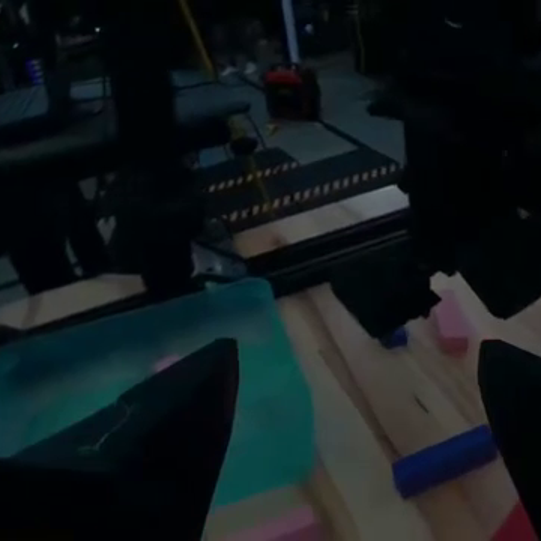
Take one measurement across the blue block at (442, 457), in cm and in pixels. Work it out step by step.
True size: about 2.5 cm
Edges: (437, 445), (451, 478)
Size in the image = sqrt((451 - 437)^2 + (478 - 445)^2) = 36 px
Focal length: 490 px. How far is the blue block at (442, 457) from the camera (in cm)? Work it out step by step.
Depth = focal length * true size / size in the image = 490 * 2.5 / 36 = 34.0 cm
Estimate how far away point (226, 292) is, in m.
0.472
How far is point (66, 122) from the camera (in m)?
0.762
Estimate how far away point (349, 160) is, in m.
3.078
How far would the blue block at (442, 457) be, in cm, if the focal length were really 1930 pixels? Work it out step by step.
Depth = focal length * true size / size in the image = 1930 * 2.5 / 36 = 134.0 cm
